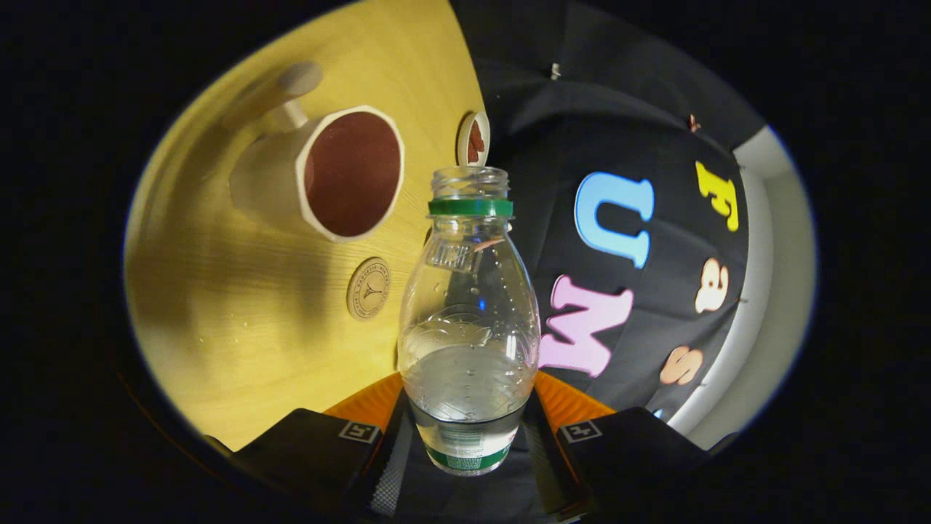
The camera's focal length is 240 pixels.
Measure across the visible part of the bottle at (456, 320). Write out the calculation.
Actual size ≈ 5.8 cm
Edges: (400, 316), (539, 326)
Size in pixels = √((539 - 400)² + (326 - 316)²) = 139 px
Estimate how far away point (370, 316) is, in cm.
33.8
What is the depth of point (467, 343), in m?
0.085
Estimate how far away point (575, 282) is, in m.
0.659
